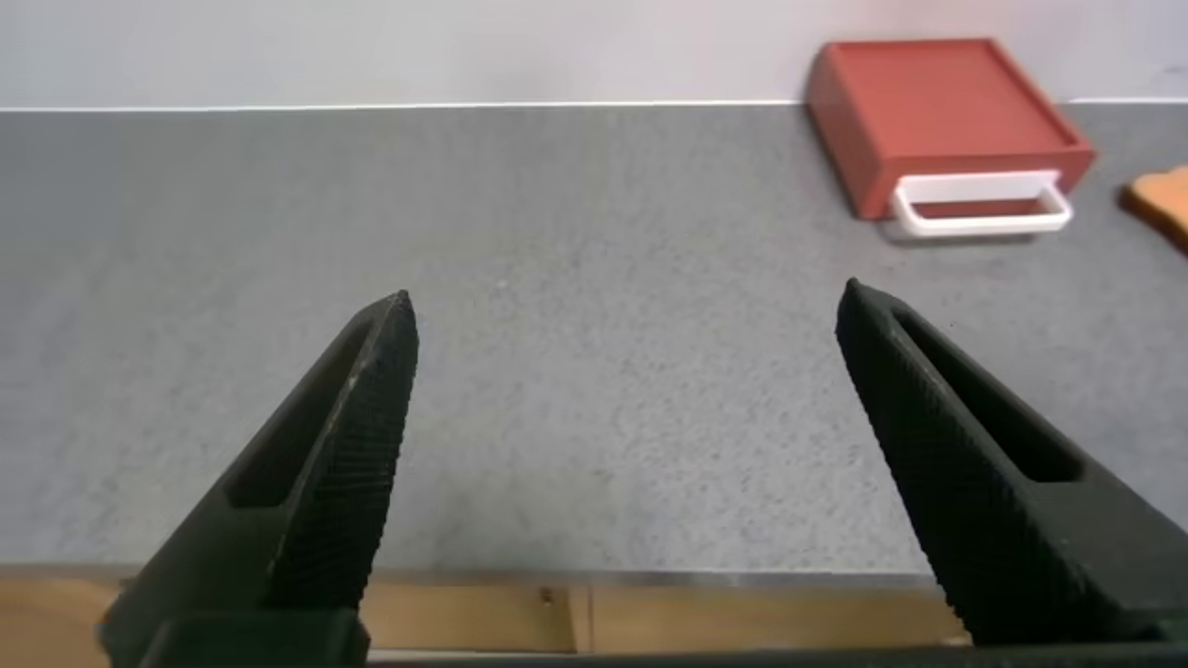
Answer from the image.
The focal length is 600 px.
How long is the white handle at <921, 188> in actual size? -> about 15.7 cm
Looking at this photo, what's the depth of the white handle at <921, 188>? -> about 56.1 cm
